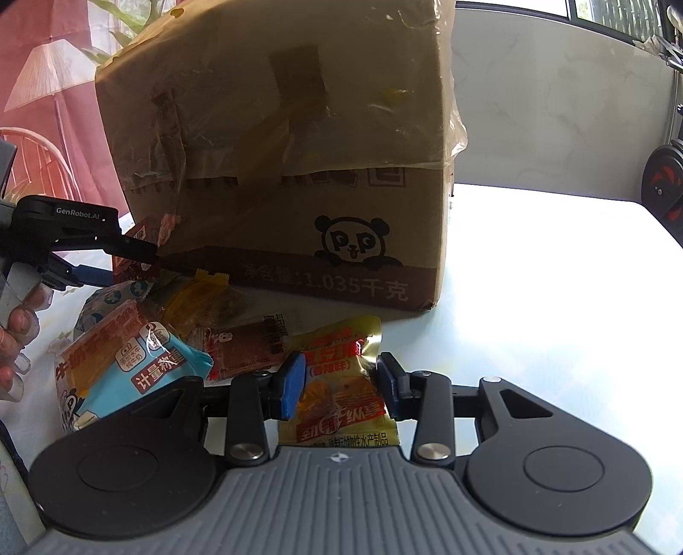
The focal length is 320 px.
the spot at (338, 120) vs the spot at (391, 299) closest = spot at (338, 120)
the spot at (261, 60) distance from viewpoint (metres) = 0.133
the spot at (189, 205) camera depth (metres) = 0.208
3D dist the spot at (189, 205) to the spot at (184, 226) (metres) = 0.019
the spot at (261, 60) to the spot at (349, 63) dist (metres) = 0.049
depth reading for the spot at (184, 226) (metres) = 0.200
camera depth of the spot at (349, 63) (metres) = 0.123
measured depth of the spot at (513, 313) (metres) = 0.184
